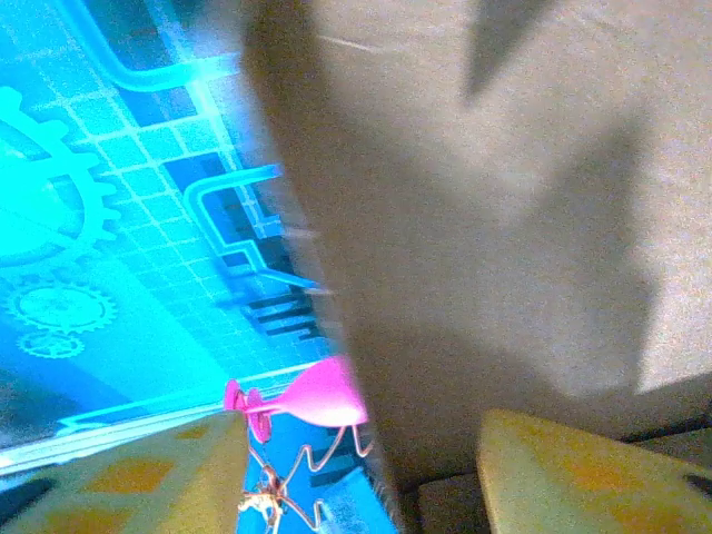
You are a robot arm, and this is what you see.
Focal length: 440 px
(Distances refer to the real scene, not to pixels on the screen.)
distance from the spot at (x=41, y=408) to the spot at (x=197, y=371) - 29.3 cm.
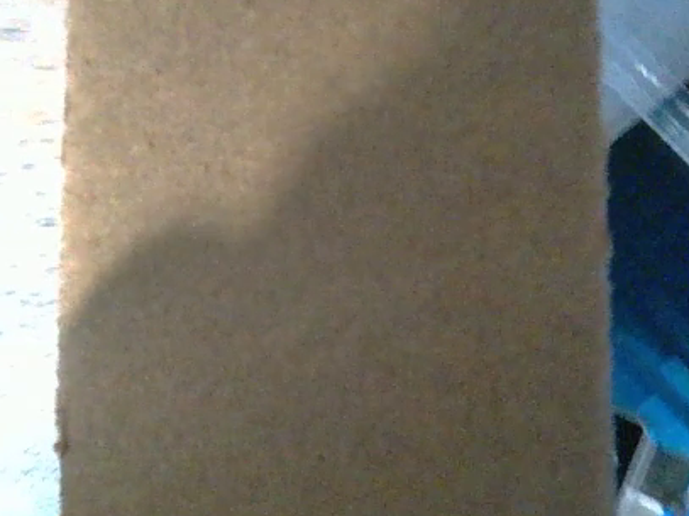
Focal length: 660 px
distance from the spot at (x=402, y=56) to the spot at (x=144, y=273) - 2.8 cm.
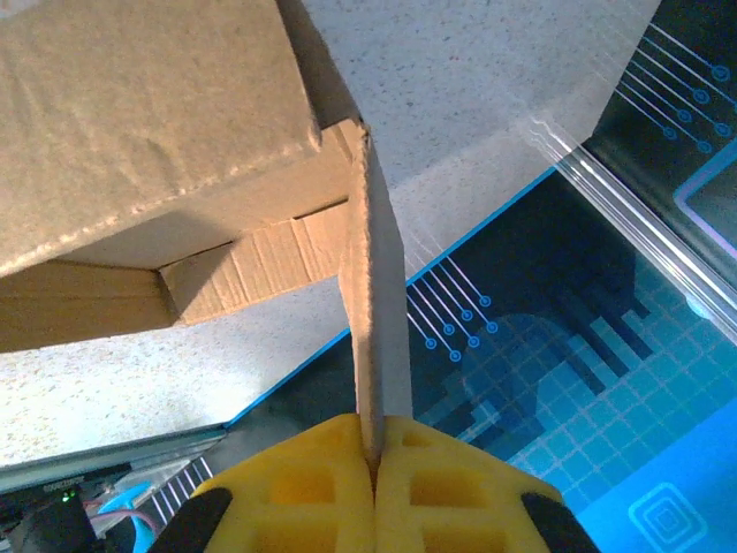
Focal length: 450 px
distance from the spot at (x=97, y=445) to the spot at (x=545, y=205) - 69.0 cm.
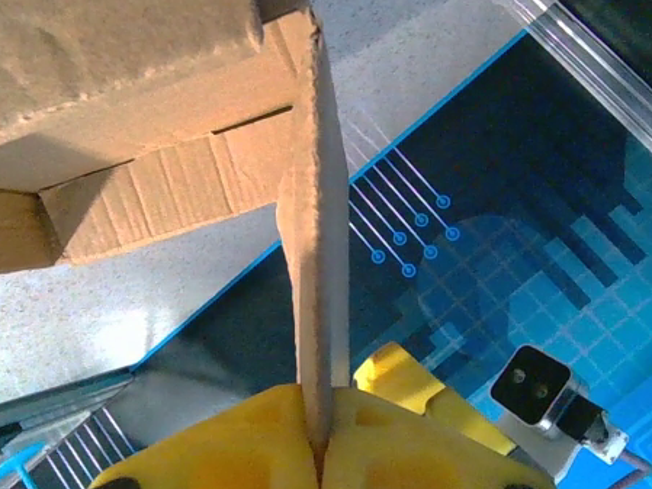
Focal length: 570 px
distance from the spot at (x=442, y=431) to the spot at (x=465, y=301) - 67.3 cm.
